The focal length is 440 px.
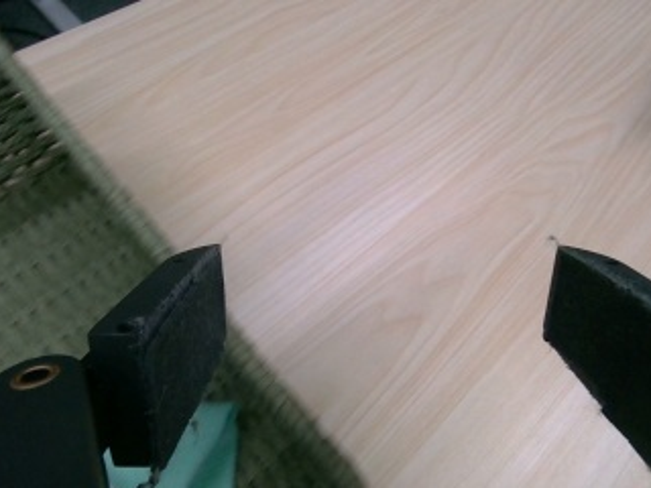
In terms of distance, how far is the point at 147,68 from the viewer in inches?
13.89

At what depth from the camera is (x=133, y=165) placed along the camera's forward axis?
307mm

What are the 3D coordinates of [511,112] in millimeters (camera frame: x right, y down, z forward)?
(150, -106, 347)

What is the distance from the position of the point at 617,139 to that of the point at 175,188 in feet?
1.110

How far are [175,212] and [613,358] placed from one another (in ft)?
0.864

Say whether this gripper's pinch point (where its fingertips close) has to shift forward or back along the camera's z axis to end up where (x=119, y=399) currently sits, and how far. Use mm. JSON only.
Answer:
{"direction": "back", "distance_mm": 47}

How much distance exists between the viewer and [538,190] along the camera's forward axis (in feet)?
1.016

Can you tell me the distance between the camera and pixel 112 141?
1.036ft

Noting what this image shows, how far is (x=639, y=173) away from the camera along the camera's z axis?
32.1 centimetres

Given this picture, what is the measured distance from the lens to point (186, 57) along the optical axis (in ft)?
1.180

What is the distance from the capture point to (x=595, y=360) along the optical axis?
0.259 ft

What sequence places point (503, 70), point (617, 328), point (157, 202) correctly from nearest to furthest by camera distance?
point (617, 328) < point (157, 202) < point (503, 70)

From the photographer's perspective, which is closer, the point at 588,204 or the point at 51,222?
the point at 51,222

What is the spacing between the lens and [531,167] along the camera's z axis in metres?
0.319

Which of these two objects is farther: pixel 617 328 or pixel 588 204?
pixel 588 204

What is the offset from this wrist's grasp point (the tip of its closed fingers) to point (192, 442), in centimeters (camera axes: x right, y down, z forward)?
(-7.8, 8.7, 9.8)

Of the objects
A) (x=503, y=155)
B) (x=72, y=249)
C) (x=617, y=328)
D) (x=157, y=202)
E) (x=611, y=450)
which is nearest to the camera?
(x=617, y=328)

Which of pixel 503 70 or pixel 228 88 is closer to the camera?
pixel 228 88

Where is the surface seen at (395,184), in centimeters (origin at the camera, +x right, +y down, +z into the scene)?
(4.9, -4.2, 30.6)

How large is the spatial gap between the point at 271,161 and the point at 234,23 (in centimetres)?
15.7

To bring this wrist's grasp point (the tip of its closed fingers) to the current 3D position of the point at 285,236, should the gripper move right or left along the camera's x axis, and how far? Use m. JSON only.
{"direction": "left", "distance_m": 0.041}

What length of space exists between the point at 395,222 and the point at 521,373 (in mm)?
119

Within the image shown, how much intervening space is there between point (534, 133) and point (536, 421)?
21.7cm

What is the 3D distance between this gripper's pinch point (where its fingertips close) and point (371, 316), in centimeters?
15.3

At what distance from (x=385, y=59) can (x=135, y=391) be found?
1.189 feet

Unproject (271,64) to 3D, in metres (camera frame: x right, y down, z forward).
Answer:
(-0.044, -0.147, 0.361)

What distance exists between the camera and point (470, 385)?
242mm
